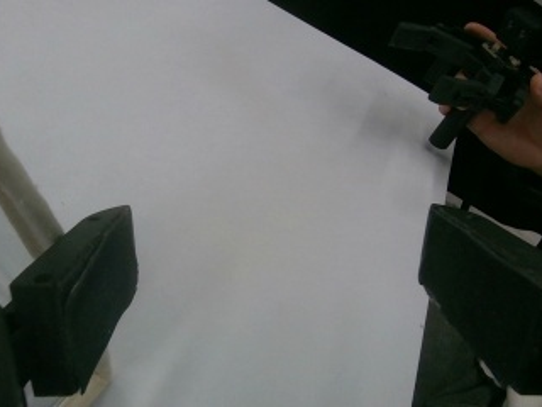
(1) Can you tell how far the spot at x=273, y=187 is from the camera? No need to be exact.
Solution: Approximately 31 cm
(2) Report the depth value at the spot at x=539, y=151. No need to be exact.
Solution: Approximately 40 cm
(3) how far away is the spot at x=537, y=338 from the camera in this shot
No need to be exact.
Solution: Approximately 7 cm
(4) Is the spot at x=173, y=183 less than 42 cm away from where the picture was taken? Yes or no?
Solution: Yes
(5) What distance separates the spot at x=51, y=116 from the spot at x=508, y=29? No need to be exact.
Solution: Approximately 41 cm
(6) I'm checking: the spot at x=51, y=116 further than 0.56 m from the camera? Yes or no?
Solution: No
